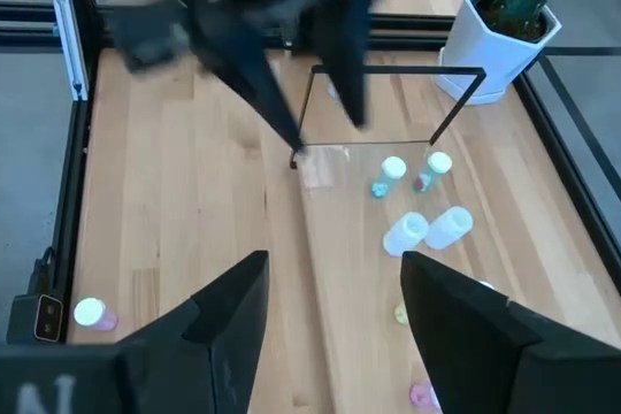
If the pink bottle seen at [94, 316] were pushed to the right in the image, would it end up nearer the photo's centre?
yes
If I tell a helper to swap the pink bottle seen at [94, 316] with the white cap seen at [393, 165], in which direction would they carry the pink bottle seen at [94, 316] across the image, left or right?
right
